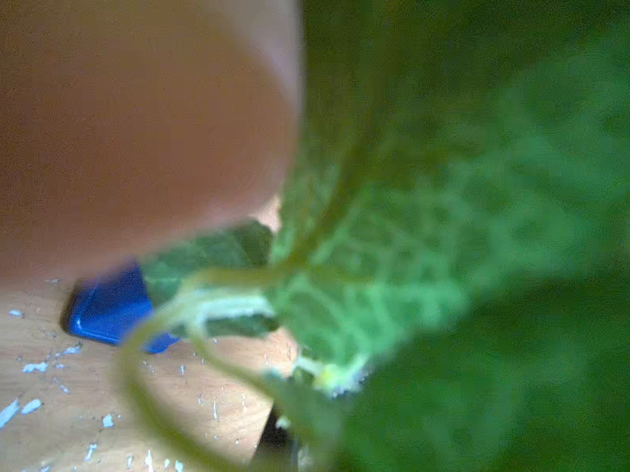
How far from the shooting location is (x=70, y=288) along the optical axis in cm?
14.0

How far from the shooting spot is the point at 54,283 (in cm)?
13.3

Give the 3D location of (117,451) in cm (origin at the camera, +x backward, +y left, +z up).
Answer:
(-13.8, 10.8, -11.0)

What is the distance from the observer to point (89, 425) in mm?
130

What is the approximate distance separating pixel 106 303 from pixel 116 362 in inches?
1.37

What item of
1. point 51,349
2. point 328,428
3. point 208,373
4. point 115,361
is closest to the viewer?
point 328,428

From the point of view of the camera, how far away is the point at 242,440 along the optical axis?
232 mm

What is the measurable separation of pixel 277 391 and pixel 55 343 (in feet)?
0.428

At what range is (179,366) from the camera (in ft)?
0.633

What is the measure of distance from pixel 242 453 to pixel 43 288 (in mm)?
198

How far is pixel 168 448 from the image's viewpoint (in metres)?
0.165

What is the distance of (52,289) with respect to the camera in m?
0.132

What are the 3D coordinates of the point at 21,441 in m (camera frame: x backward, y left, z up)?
(-0.106, 0.125, -0.081)

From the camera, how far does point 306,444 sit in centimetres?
6.3

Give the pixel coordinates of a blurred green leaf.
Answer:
(451, 244)

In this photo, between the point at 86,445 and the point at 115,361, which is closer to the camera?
the point at 86,445

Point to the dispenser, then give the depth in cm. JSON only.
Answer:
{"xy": [106, 311], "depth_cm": 14.0}

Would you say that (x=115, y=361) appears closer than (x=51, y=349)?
No

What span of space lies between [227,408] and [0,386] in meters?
0.158
